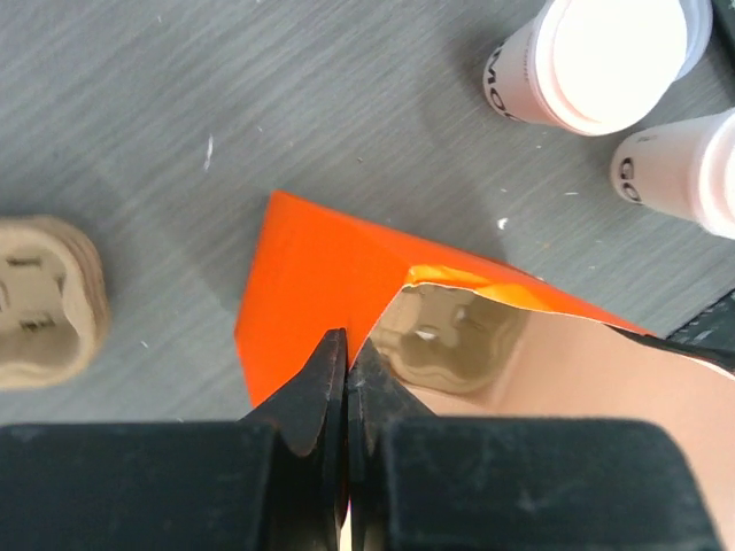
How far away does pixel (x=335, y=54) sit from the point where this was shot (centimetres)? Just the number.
36.6

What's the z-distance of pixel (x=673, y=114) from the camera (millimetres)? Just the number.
426

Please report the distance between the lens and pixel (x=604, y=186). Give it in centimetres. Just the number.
43.0

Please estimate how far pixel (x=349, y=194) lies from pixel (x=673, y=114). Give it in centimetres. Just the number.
28.5

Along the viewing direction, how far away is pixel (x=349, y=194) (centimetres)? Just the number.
39.3

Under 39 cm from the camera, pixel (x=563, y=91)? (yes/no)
Yes

